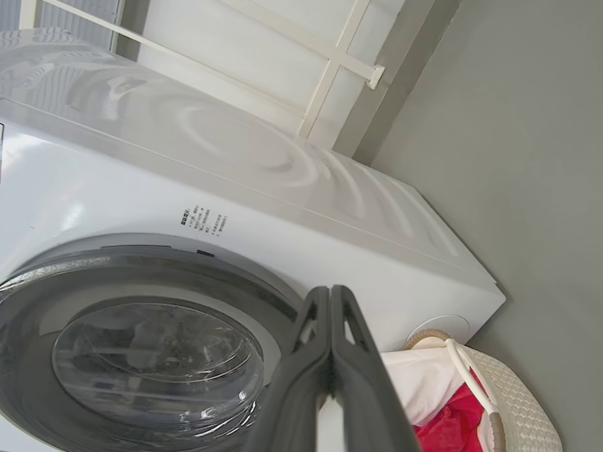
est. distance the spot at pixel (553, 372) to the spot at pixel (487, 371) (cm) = 13
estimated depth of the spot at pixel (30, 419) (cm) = 53
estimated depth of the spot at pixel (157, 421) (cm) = 63
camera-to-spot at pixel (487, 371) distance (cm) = 43
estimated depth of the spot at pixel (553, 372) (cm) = 47
